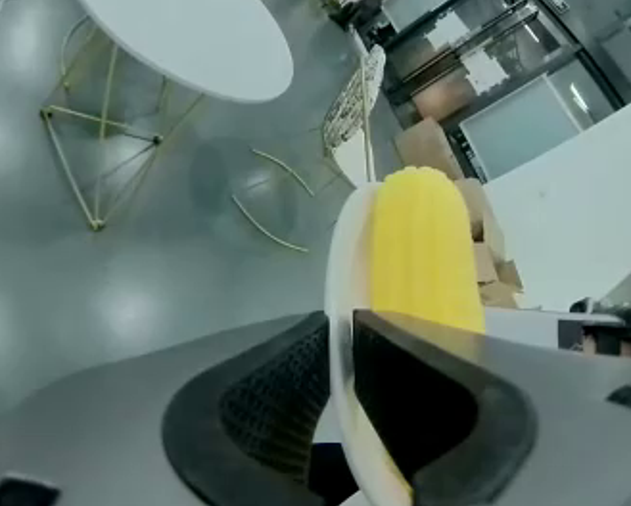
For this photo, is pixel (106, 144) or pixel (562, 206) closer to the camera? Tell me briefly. pixel (106, 144)
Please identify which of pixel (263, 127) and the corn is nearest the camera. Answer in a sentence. The corn is nearer.
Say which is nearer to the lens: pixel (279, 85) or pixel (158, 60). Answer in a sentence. That would be pixel (158, 60).
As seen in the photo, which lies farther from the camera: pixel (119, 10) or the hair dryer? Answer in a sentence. I'd need a view that shows the hair dryer, and this one doesn't.
